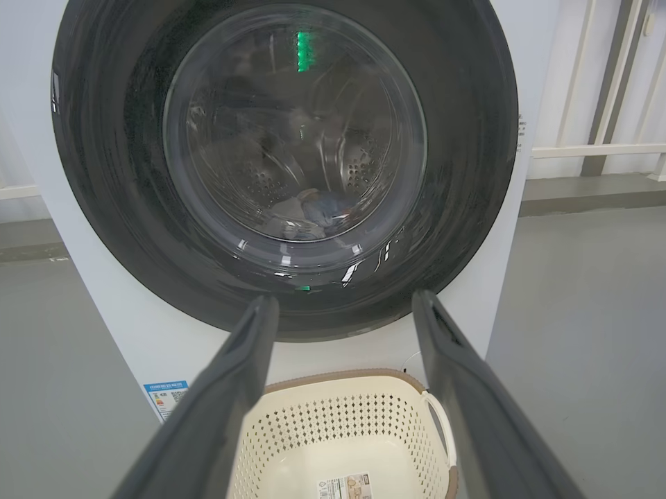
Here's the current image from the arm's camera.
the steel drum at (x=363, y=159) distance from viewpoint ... 385 mm
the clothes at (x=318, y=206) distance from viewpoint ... 418 mm
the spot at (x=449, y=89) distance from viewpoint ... 314 mm
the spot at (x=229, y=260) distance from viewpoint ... 416 mm
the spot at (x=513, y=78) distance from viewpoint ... 305 mm
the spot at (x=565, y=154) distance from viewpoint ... 1220 mm
